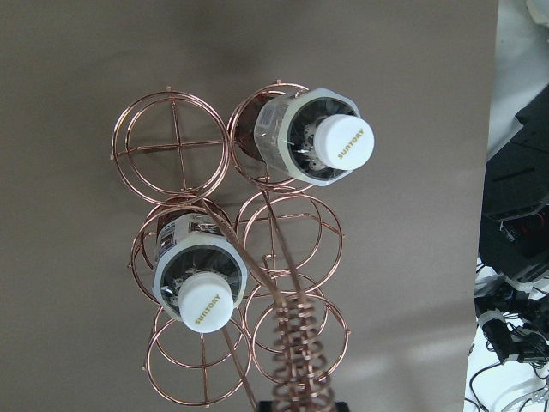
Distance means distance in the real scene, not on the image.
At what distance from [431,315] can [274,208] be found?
0.940 ft

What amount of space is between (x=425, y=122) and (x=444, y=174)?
2.86 inches

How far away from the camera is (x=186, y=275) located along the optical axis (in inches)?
10.77

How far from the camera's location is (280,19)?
384 mm

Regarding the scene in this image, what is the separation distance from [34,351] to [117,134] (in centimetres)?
28.3

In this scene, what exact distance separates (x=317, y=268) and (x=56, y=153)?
31.6 centimetres

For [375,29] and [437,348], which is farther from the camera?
[437,348]

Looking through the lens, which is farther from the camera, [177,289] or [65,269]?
[65,269]

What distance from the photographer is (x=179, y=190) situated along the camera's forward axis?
42.5 centimetres

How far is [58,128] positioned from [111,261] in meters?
0.151

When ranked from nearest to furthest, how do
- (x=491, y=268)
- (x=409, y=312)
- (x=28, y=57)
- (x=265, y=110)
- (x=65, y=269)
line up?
(x=265, y=110), (x=28, y=57), (x=65, y=269), (x=409, y=312), (x=491, y=268)

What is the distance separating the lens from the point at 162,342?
49.6 centimetres

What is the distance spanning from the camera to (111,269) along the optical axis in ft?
1.469

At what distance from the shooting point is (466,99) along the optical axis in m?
0.449

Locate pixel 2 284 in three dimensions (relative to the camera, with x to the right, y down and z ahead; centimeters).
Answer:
(-29.6, 8.3, 43.1)

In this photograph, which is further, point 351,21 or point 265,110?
point 351,21

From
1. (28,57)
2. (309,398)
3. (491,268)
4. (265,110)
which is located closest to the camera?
(309,398)

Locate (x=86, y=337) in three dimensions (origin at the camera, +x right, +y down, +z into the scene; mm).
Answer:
(-224, 154, 474)

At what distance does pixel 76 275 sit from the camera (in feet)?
1.453

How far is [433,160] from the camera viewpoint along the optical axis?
1.544 ft

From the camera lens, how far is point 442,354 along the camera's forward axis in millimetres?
593

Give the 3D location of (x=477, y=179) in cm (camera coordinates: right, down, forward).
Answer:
(24.9, -3.5, 49.0)

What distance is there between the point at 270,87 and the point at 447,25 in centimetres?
19.8
